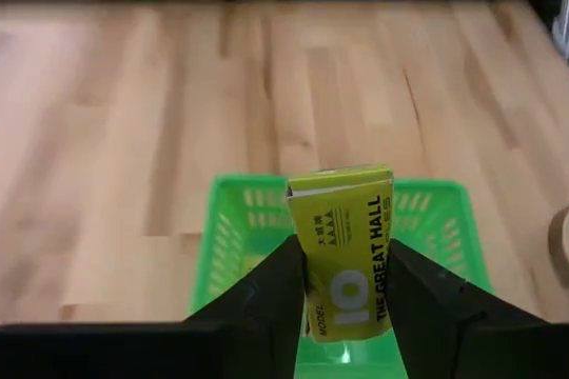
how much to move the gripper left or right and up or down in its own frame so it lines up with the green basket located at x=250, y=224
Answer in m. left by 0.057 meters; down by 0.054 meters
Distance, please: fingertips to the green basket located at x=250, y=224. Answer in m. approximately 0.157 meters
